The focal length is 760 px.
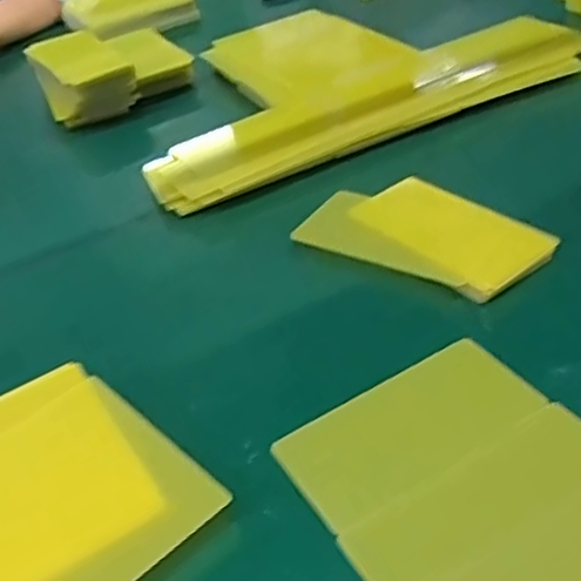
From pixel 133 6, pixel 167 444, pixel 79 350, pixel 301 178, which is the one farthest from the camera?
pixel 133 6

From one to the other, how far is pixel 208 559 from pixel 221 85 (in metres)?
0.584

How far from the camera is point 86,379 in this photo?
0.450 m

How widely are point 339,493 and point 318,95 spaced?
395 mm

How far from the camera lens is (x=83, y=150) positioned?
2.491 ft

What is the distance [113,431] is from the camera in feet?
1.367

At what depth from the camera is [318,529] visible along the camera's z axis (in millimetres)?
365

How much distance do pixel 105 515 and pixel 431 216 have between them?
299 mm

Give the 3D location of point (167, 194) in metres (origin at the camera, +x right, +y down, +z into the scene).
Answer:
(-0.099, -0.078, 0.611)

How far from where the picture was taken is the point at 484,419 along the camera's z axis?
420 mm

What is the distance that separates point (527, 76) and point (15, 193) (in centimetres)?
49.6

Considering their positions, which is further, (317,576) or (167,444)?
(167,444)

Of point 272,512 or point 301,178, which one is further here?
point 301,178

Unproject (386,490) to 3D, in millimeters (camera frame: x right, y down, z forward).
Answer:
(55, 114, 436)

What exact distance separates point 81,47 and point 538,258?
1.716 ft

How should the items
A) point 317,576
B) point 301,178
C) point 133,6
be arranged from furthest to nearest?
point 133,6
point 301,178
point 317,576

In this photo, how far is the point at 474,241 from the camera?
0.511 meters

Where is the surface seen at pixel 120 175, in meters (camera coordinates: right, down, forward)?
(-0.161, -0.109, 0.719)

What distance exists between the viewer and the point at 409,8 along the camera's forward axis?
112.2 cm

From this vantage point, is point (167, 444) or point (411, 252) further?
point (411, 252)

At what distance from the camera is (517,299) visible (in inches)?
19.31

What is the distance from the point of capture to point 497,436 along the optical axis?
416mm
